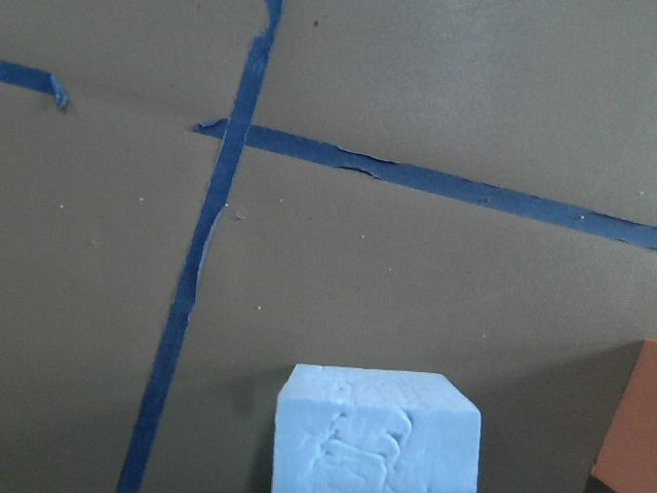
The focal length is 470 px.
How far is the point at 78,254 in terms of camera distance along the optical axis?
0.678 feet

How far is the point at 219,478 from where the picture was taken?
0.196m

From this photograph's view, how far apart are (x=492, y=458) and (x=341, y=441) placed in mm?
88

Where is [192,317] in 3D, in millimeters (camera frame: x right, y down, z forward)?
(-59, 31, 203)

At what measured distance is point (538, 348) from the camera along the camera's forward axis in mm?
198

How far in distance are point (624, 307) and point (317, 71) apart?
16.6 centimetres

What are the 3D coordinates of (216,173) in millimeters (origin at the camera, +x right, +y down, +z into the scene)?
(-50, -32, 208)

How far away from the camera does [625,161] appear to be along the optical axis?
20.4 centimetres

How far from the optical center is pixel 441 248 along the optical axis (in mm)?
203

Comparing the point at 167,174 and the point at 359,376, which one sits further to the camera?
the point at 167,174

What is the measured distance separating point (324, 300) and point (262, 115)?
8.6 cm

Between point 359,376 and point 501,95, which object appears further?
point 501,95

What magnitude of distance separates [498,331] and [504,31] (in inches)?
5.19

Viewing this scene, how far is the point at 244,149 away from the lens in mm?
209

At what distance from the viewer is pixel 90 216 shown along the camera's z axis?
0.682ft

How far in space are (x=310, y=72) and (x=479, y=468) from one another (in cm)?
18.3

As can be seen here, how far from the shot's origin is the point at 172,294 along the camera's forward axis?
0.204m

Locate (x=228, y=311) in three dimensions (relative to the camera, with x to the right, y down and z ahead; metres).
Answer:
(-0.043, 0.029, 0.203)

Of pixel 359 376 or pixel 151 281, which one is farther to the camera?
pixel 151 281

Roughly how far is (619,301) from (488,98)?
0.337ft

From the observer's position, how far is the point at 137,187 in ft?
0.684
